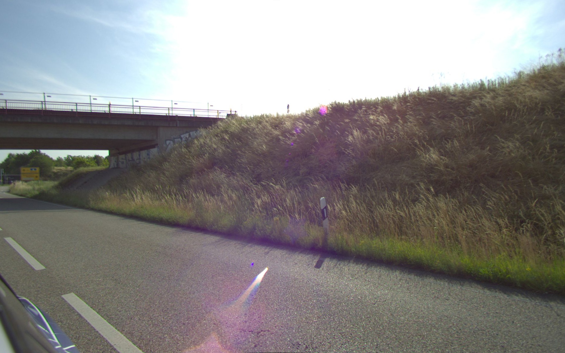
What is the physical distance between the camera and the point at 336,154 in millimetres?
12934

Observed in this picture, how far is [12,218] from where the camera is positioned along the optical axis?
40.3ft

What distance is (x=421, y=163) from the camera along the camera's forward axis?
9533 millimetres

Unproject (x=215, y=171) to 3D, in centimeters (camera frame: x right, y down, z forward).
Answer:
(-370, -20, 1727)

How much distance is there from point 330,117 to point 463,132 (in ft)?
22.1

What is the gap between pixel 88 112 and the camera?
2592 cm

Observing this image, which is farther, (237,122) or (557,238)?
(237,122)

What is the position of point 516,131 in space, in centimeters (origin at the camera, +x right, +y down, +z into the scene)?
(758, -136, 936)

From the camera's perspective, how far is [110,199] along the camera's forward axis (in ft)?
49.5

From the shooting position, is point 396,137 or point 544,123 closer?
point 544,123

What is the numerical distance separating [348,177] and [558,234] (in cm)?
598

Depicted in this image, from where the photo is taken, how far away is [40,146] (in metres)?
31.7

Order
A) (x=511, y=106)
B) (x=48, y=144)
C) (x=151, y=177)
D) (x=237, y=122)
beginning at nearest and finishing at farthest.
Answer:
(x=511, y=106) < (x=151, y=177) < (x=237, y=122) < (x=48, y=144)

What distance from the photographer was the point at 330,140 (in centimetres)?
1447

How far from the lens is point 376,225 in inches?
292

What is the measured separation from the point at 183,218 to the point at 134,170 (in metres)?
17.2

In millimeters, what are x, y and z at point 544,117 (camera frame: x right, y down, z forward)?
(8291, -1742, 9128)

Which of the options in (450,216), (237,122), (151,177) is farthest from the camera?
(237,122)

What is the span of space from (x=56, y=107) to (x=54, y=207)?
12.2 meters

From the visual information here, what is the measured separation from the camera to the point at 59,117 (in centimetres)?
2508

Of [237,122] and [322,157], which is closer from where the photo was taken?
[322,157]

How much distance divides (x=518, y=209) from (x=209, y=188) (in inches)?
481

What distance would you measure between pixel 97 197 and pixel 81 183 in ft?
51.8
